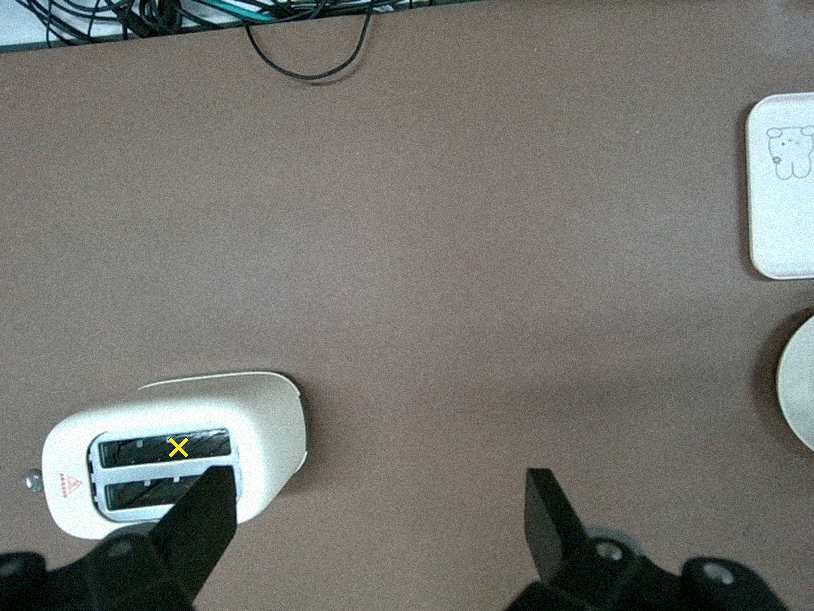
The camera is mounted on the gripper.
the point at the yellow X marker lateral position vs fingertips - 236 millimeters to the left
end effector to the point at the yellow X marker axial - 345 millimeters
